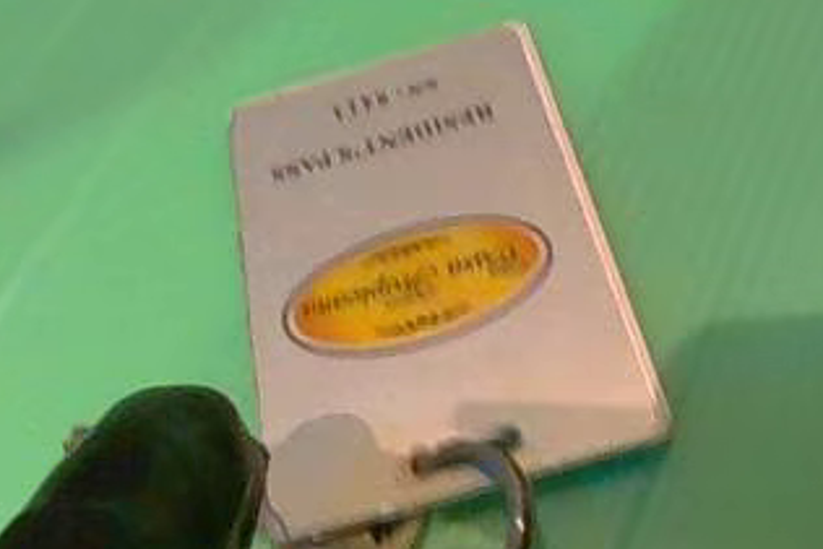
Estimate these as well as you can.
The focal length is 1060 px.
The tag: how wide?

0.046 m

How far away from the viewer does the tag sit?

0.133 m

